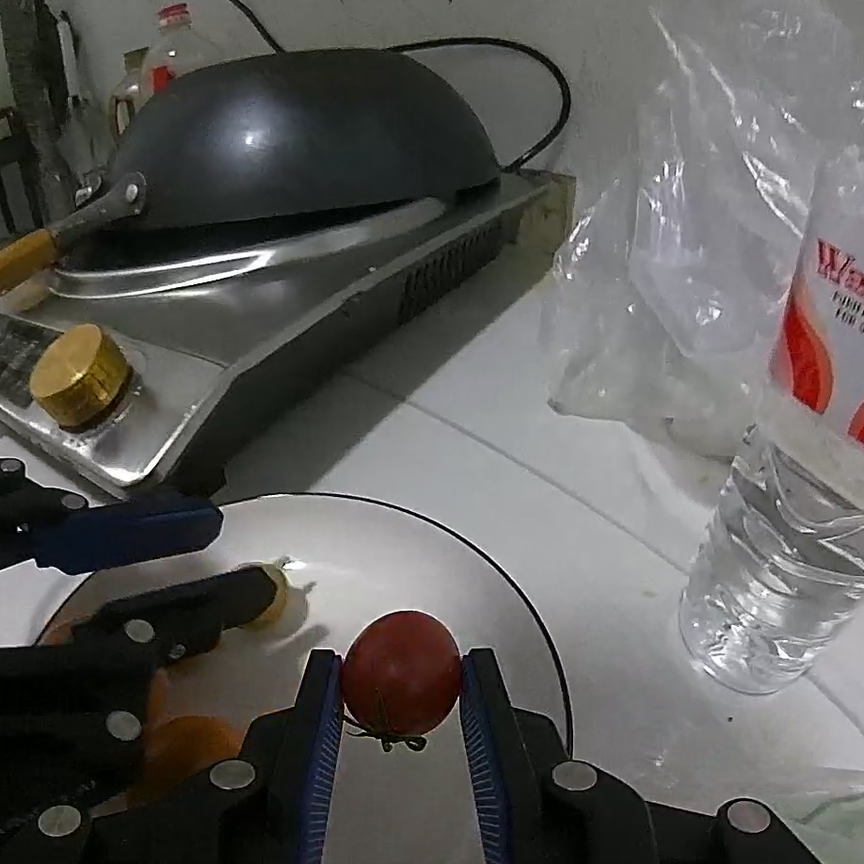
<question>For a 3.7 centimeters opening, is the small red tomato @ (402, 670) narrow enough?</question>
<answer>yes</answer>
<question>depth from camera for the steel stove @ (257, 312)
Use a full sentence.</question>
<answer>The steel stove @ (257, 312) has a depth from the camera of 23 centimeters.</answer>
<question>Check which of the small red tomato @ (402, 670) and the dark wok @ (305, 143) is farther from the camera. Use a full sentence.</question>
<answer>Between the small red tomato @ (402, 670) and the dark wok @ (305, 143), the greater distance from the camera belongs to the dark wok.</answer>
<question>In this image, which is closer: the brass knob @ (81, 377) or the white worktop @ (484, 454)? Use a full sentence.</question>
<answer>Between the brass knob @ (81, 377) and the white worktop @ (484, 454), the one closer to the camera is the brass knob.</answer>
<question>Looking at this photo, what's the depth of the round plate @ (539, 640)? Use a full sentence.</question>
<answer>The distance between the lens and the round plate @ (539, 640) is 17 centimeters.</answer>
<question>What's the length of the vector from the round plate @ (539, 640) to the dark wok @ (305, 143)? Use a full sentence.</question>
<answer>The estimated distance from the dark wok @ (305, 143) to the round plate @ (539, 640) is 29 centimeters.</answer>
